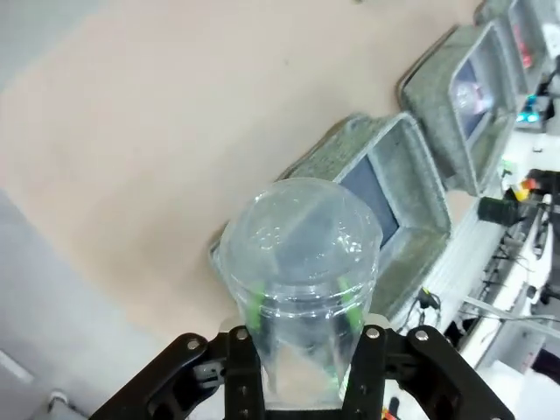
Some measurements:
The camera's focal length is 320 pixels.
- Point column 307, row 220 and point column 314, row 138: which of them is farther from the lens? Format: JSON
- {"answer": "point column 314, row 138"}
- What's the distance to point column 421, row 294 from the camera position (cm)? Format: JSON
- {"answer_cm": 73.3}
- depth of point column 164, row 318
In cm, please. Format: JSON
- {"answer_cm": 32.6}
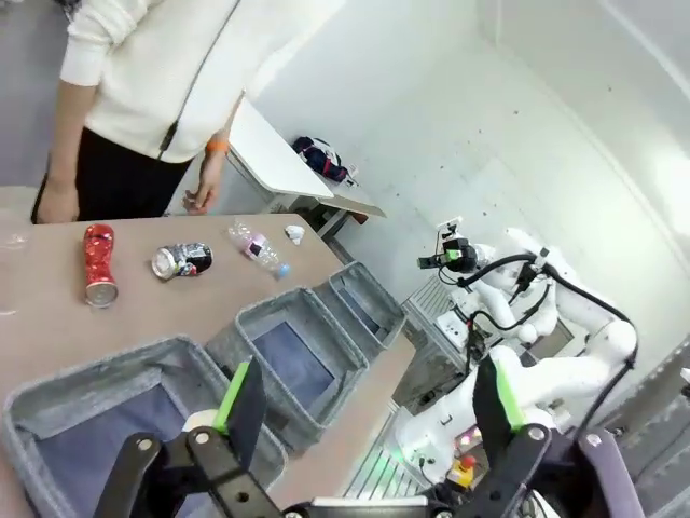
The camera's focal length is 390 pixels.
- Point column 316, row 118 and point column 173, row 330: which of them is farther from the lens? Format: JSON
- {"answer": "point column 316, row 118"}
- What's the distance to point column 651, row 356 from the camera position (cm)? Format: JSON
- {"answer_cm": 301.1}
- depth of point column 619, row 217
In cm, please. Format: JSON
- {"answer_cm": 306.7}
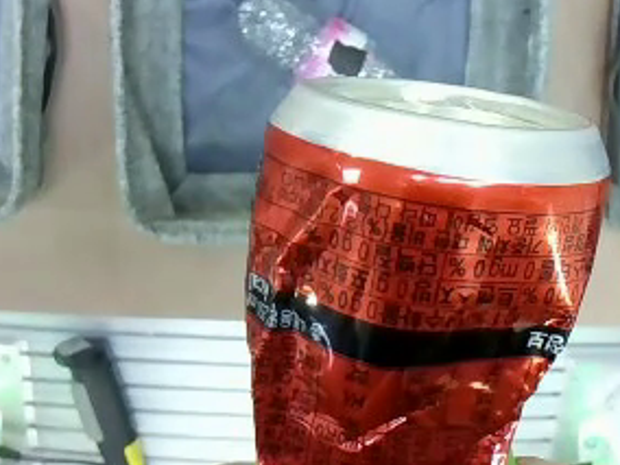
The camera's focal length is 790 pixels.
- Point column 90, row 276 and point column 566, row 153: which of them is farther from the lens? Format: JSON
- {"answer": "point column 90, row 276"}
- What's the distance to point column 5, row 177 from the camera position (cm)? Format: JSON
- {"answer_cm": 58.9}
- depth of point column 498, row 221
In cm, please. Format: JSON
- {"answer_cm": 9.4}
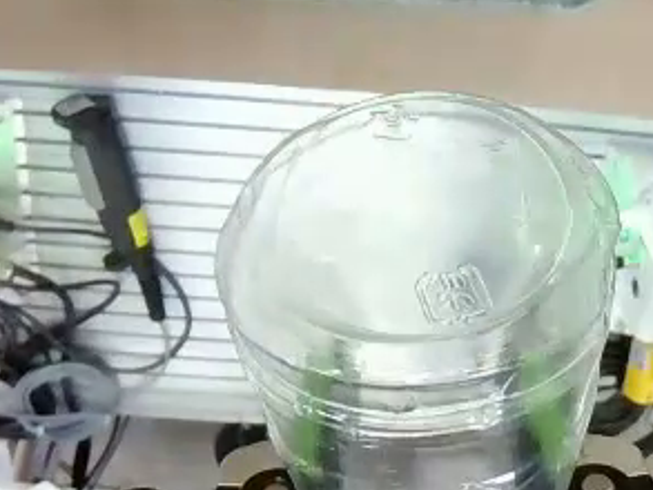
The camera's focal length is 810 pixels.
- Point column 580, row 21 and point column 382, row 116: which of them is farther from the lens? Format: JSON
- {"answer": "point column 580, row 21"}
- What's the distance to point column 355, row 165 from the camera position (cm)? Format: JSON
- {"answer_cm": 10.2}
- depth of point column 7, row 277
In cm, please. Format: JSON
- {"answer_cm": 79.6}
